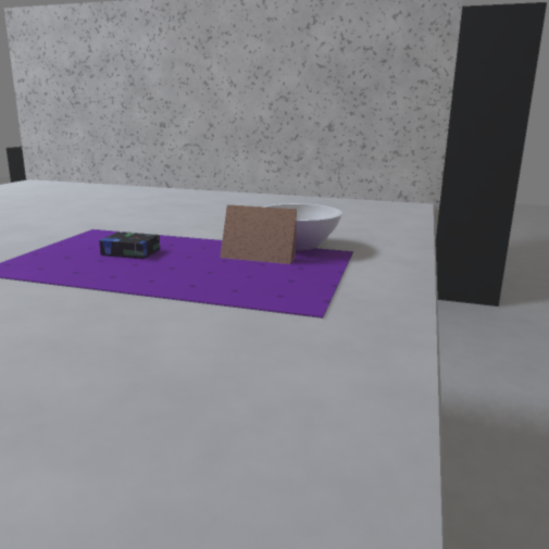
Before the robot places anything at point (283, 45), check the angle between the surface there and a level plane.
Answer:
90°
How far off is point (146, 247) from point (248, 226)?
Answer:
12.7 centimetres
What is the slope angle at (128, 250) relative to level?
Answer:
90°
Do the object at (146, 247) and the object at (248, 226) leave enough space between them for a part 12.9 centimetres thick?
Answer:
nope
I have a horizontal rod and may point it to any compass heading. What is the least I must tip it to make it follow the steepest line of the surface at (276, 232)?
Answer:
66°
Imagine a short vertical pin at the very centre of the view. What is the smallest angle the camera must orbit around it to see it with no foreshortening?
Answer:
18°
